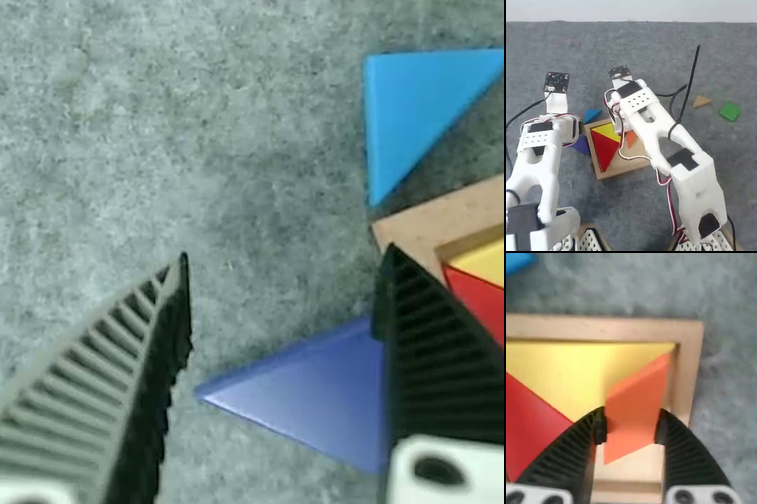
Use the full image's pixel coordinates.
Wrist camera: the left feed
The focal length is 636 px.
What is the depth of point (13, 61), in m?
0.166
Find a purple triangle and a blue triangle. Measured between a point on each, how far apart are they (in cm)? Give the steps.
Purple triangle: pixel (308, 396), depth: about 14.5 cm
Blue triangle: pixel (418, 105), depth: about 14.3 cm
Offset across the image: about 7.0 cm
Depth offset = 14.5 - 14.3 = 0.2 cm
Straight-line distance = sqrt(offset across the image^2 + depth offset^2) = sqrt(7.0^2 + 0.2^2) = 7.0 cm
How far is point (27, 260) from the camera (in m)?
0.162
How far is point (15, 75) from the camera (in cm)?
16.5
